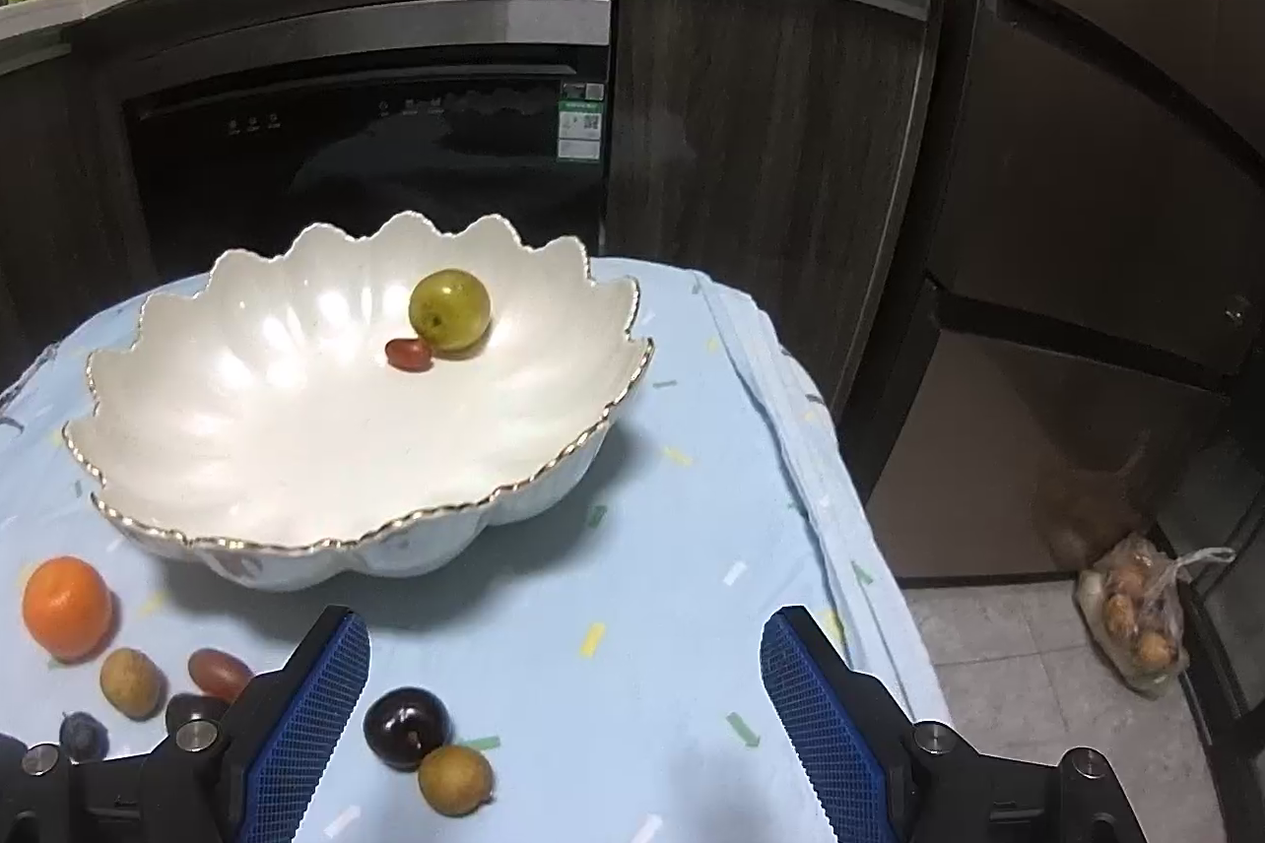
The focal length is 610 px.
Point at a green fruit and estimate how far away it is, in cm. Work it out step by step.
Pixel: (449, 306)
Endpoints: (449, 269), (449, 357)
Size in pixels = 357 − 269 = 88 px
True size ≈ 5.2 cm
Depth = focal length × true size ÷ size in pixels = 610 × 5.2 ÷ 88 = 36.0 cm
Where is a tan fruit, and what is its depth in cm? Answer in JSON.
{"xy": [455, 781], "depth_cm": 15.9}
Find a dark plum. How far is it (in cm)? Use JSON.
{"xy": [408, 728], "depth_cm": 17.0}
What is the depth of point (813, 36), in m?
0.46
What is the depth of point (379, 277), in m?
0.38
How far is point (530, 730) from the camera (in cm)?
18.9
